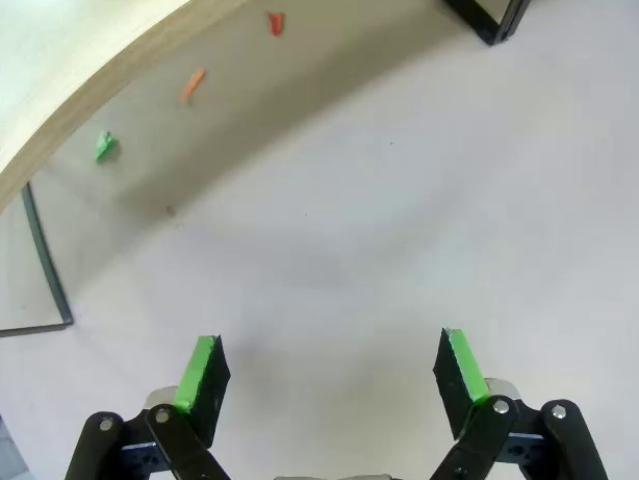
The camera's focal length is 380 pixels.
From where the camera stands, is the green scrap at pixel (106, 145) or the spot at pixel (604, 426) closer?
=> the spot at pixel (604, 426)
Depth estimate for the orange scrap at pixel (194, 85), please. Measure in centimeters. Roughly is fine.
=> approx. 26 centimeters
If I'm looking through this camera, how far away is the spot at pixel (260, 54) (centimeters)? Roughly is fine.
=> approx. 26 centimeters
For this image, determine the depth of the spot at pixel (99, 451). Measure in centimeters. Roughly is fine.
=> approx. 8 centimeters
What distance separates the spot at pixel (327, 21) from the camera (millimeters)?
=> approx. 253 millimeters
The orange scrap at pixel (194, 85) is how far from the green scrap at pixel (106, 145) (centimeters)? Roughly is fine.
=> approx. 9 centimeters
